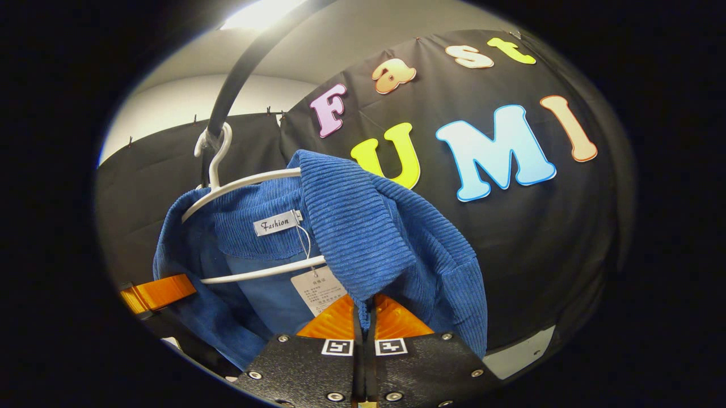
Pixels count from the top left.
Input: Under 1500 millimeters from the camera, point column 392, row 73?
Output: yep
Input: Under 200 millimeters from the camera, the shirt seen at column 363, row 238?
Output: yep
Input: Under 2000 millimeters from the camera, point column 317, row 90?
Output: yep
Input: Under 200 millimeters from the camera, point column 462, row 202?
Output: nope
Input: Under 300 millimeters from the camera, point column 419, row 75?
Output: nope
